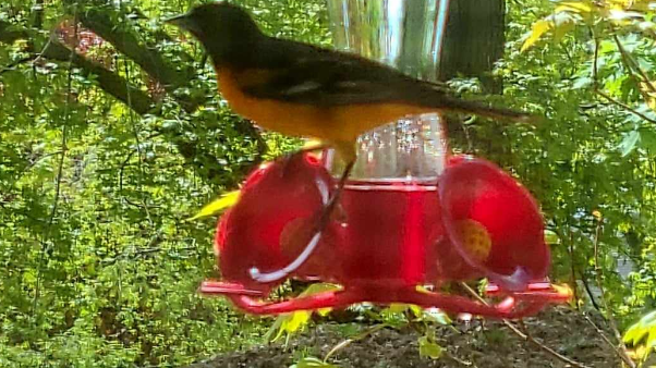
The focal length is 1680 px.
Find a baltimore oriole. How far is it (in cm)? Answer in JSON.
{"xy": [314, 82], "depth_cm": 78.5}
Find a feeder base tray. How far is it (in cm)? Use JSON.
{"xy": [393, 294], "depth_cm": 77.3}
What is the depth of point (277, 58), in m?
0.804
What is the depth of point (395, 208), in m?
0.819
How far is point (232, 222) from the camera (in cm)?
81.1
